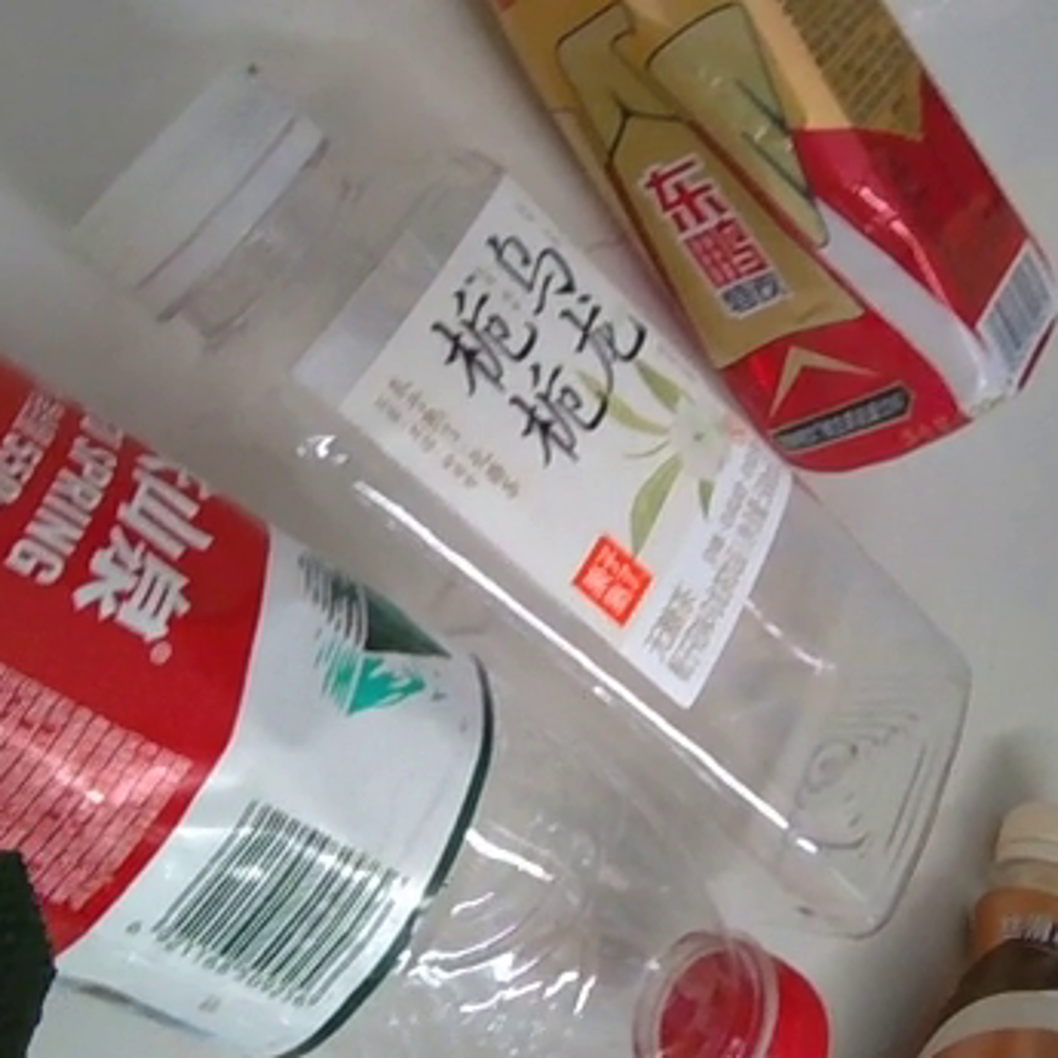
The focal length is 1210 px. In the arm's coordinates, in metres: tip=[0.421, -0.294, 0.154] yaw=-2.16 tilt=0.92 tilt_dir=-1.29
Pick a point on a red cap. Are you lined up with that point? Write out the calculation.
Red cap: pixel (780, 1038)
Going straight down, the gripper lands at: (249, 844)
Gap right in the picture ≈ 0.105 m
Gap up in the picture ≈ -0.043 m
Picture right, in the arm's axes = (cos(yaw), sin(yaw)) = (cos(-2.16), sin(-2.16)) = (-0.556, -0.831)
Picture up, in the arm's axes = (-sin(yaw), cos(yaw)) = (0.831, -0.556)
Move = gap right × picture right + gap up × picture up = 0.105 × (-0.556, -0.831) + (-0.043) × (0.831, -0.556) = (-0.094, -0.063) m
Target = tip + move = (0.421, -0.294) + (-0.094, -0.063) = (0.327, -0.357) m
Distance to move = √((-0.094)² + (-0.063)²) = 0.113 m
Lined up (within 0.02 m)? 0.113 ≥ 0.02, so no
